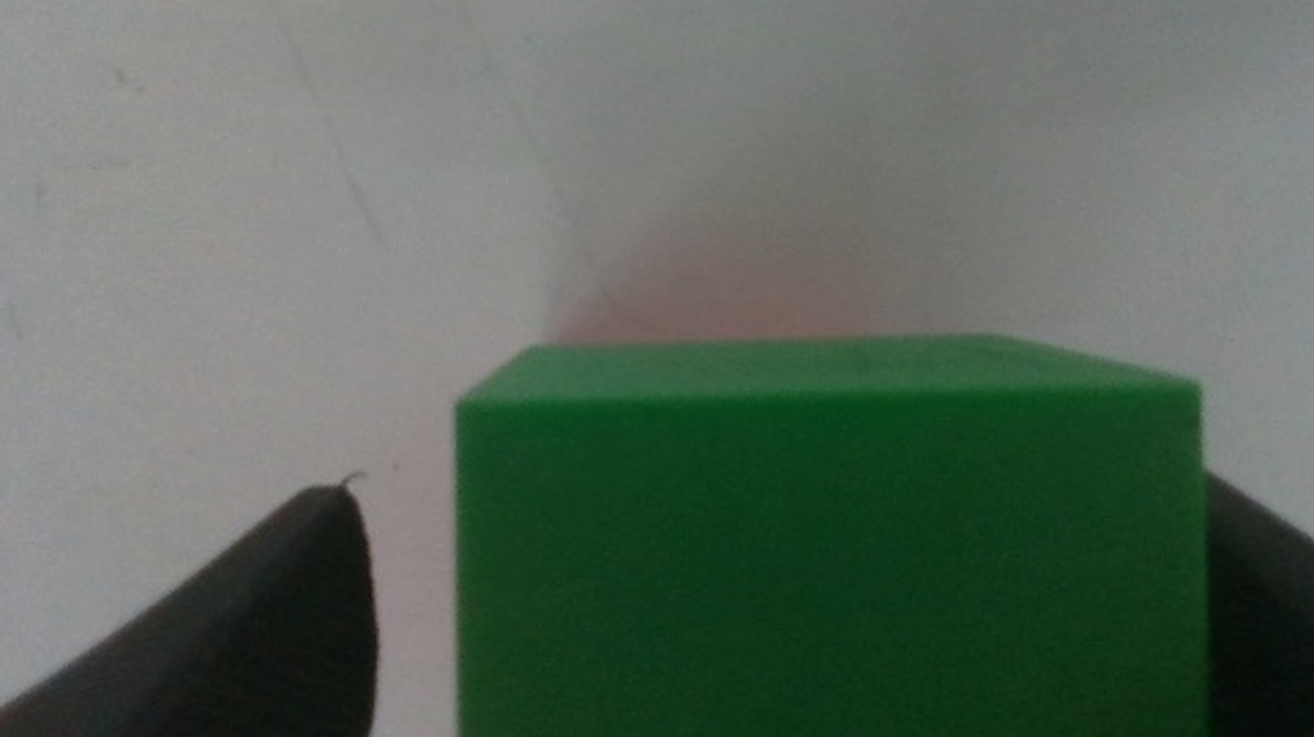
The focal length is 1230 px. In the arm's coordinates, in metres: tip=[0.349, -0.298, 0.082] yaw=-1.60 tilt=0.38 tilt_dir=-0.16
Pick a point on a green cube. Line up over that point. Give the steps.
Green cube: pixel (829, 533)
Spot straight below the gripper: (765, 549)
Gap right in the image: about 0.003 m
Gap up in the image: about 0.008 m
Image right, in the arm's axes = (cos(yaw), sin(yaw)) = (cos(-1.60), sin(-1.60)) = (-0.029, -1.000)
Image up, in the arm's axes = (-sin(yaw), cos(yaw)) = (1.000, -0.029)
Move = gap right * image right + gap up * image up = 0.003 * (-0.029, -1.000) + 0.008 * (1.000, -0.029) = (0.008, -0.003) m
Goal = tip + move = (0.349, -0.298) + (0.008, -0.003) = (0.357, -0.301) m
Length of the move = sqrt(0.008^2 + (-0.003)^2) = 0.009 m
Lined up already (within 0.02 m)? 0.009 < 0.02, so yes
